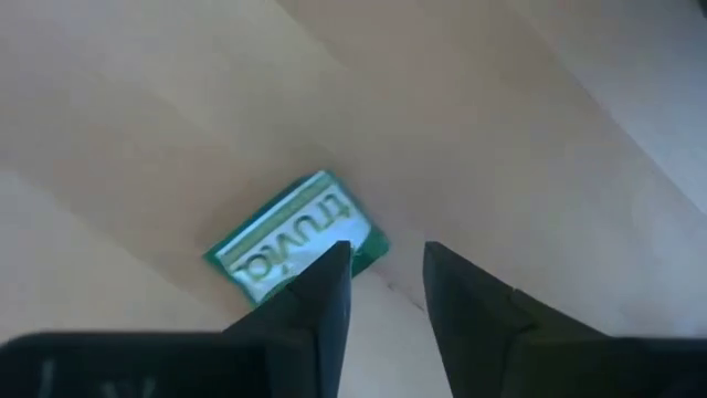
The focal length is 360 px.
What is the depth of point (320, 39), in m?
0.112
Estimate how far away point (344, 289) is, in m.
0.075
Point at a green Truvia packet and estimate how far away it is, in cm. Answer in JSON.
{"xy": [313, 217], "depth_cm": 12.2}
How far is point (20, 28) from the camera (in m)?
0.105
